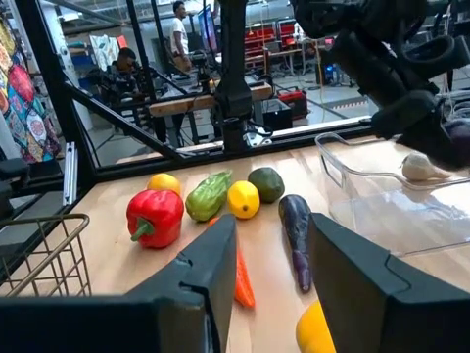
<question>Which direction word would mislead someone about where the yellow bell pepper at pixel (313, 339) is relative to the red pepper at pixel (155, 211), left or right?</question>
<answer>left</answer>
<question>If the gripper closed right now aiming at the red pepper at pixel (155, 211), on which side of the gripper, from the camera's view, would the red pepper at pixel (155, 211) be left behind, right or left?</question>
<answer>left</answer>
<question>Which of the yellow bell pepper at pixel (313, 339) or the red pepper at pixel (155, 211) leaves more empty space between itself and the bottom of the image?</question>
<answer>the red pepper</answer>
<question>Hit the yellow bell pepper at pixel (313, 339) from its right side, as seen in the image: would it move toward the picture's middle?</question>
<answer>yes</answer>
